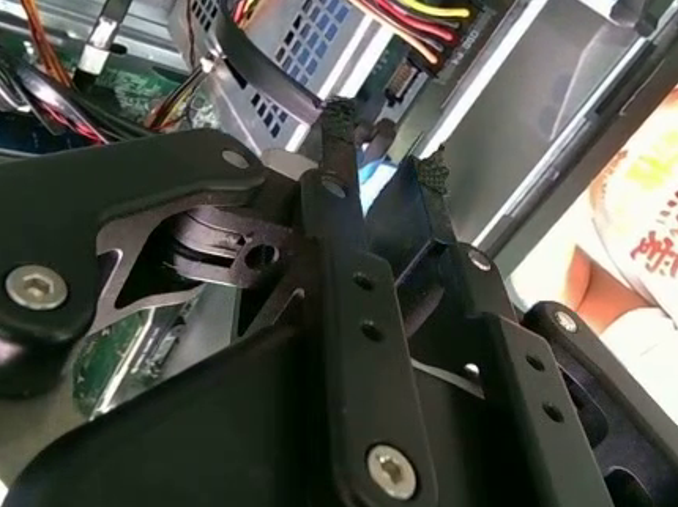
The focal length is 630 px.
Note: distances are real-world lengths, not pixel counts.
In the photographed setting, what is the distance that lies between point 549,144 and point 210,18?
0.147 metres

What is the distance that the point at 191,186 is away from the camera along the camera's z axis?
0.315ft

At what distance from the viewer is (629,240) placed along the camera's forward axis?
704 mm

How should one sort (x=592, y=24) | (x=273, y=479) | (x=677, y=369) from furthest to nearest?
(x=677, y=369)
(x=592, y=24)
(x=273, y=479)

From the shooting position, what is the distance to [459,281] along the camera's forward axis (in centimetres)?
12.0

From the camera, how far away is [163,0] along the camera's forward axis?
28.7cm

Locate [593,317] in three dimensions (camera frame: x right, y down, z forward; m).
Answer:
(0.300, 0.075, 0.750)

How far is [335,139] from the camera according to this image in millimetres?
135

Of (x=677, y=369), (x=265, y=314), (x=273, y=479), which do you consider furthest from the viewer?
(x=677, y=369)

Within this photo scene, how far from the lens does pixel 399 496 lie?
64 millimetres

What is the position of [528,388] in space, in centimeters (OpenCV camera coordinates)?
(2.6, 1.9, 8.8)

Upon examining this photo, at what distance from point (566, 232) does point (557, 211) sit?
0.298 meters

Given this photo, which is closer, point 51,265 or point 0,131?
point 51,265

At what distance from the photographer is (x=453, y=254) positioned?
12.9 centimetres

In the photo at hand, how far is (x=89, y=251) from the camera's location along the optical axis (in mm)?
76

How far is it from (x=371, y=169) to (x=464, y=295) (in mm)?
92

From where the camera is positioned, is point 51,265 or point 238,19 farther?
point 238,19

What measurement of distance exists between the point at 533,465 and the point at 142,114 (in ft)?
0.896

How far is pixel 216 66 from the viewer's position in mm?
247

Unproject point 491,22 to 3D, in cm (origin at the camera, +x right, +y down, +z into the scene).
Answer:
(4.5, -6.9, 18.2)

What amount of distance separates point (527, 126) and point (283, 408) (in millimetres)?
203

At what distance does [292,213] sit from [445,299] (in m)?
0.033

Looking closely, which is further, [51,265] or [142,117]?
[142,117]
